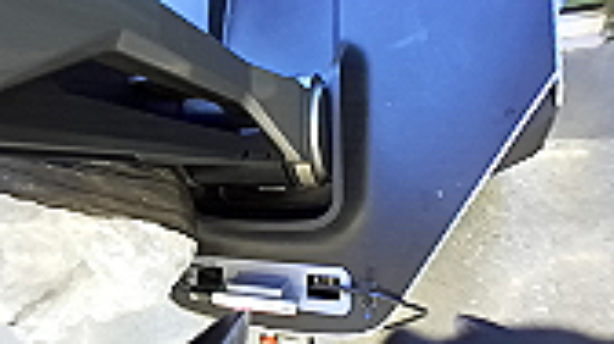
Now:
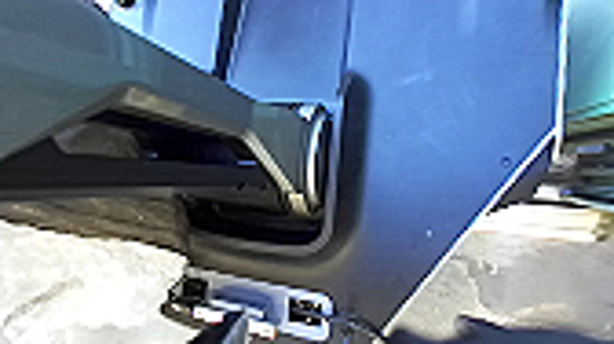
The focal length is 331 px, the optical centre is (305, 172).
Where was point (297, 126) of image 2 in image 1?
[297, 92]
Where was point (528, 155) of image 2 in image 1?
[531, 103]
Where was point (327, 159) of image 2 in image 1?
[329, 128]
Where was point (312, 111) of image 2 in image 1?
[309, 80]
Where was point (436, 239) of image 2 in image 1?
[447, 199]
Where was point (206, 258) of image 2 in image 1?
[217, 244]
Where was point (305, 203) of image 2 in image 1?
[312, 174]
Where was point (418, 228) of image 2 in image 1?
[429, 189]
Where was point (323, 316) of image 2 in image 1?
[342, 288]
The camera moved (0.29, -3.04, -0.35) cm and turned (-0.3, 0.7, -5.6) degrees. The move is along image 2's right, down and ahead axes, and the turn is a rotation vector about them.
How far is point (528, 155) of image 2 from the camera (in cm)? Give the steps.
Same point in image 1: (531, 103)
Lens distortion: small
Without the rotation = (531, 103) rotated by (0.3, -0.7, 5.6) degrees = (531, 124)
Shift in y = 124 - 155 = -31 px
Pixels from centre = 124 - 172 = -48 px
Depth = (focal length * move down - pixels from centre * move ahead) / shift = (331 * (-3.04) - (-48) * (-0.35)) / (-31) = (-1006.24 - 16.8) / (-31) = -1023.04 / (-31) = 33.0 cm
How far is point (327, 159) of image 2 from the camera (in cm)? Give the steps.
Same point in image 1: (329, 128)
Lens distortion: small
Without the rotation = (329, 128) rotated by (0.3, -0.7, 5.6) degrees = (329, 129)
Shift in y = 129 - 159 = -30 px
Pixels from centre = 129 - 172 = -43 px
Depth = (focal length * move down - pixels from centre * move ahead) / shift = (331 * (-3.04) - (-43) * (-0.35)) / (-30) = (-1006.24 - 15.05) / (-30) = -1021.29 / (-30) = 34.0 cm
